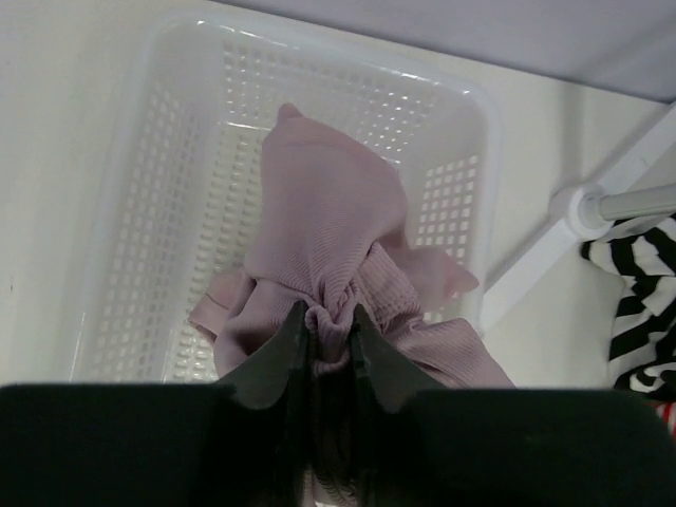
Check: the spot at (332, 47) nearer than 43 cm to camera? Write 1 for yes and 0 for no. 1
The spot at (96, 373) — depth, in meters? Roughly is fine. It's about 0.27 m away.
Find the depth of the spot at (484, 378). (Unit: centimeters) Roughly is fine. Close to 15 cm.
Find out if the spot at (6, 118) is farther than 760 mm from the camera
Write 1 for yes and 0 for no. 0
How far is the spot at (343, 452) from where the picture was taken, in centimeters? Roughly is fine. The spot at (343, 452) sits about 11 cm away.
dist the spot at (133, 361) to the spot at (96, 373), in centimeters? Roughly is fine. 5 cm or so.
